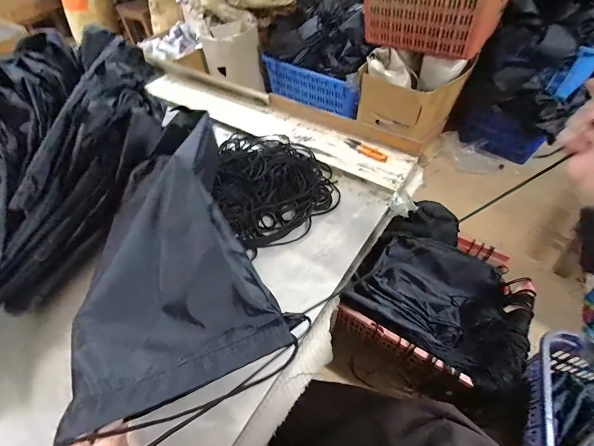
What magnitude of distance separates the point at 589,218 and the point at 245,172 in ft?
1.50

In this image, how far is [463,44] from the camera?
3.891 ft

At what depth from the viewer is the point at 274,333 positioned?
31.6 centimetres

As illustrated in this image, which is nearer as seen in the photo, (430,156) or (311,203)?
(311,203)

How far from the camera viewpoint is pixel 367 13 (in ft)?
4.36

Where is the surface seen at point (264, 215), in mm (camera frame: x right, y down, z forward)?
(-57, -13, 527)

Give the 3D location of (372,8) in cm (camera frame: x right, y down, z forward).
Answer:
(32.6, -92.1, 129.4)

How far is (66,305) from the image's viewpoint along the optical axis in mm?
445

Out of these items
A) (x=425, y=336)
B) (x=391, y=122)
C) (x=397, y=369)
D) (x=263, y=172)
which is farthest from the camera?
(x=391, y=122)

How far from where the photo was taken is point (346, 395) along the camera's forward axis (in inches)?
21.43

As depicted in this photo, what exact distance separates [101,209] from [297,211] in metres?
0.33

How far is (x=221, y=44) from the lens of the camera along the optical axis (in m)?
1.55

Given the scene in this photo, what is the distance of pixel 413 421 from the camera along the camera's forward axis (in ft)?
1.53

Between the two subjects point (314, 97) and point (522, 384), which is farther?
point (314, 97)

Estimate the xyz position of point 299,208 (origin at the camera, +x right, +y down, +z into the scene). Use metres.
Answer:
(0.005, -0.026, 0.538)

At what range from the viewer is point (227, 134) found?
67.4 centimetres

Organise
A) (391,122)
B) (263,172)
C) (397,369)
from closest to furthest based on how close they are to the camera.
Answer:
(263,172) → (397,369) → (391,122)

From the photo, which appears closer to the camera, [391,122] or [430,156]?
[391,122]

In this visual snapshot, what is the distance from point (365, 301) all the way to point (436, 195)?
115.8 centimetres

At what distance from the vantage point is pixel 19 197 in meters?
0.44

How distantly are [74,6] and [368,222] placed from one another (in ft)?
8.87

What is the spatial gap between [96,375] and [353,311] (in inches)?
25.71

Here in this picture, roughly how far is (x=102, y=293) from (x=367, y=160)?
1.595ft
